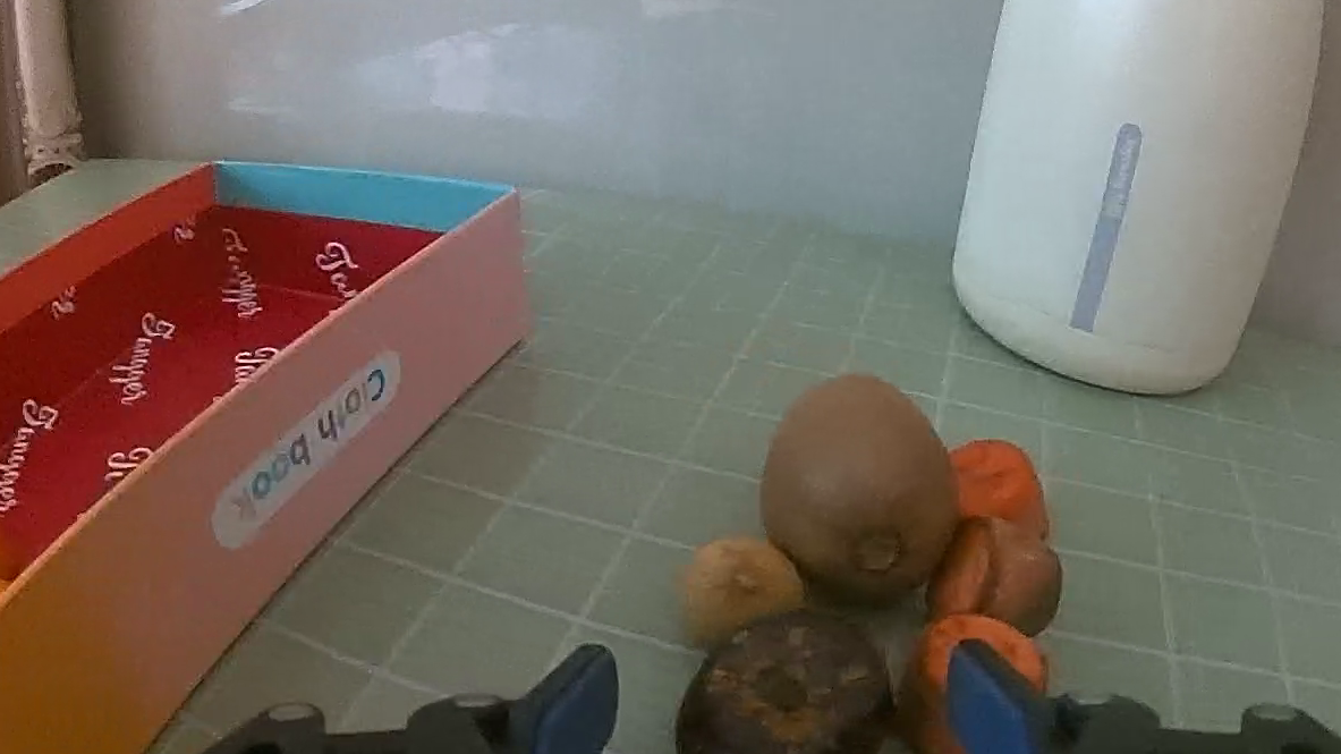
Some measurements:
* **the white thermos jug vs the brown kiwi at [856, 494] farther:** the white thermos jug
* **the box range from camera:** 24.5 centimeters
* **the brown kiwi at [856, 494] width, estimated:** 5.0 centimeters
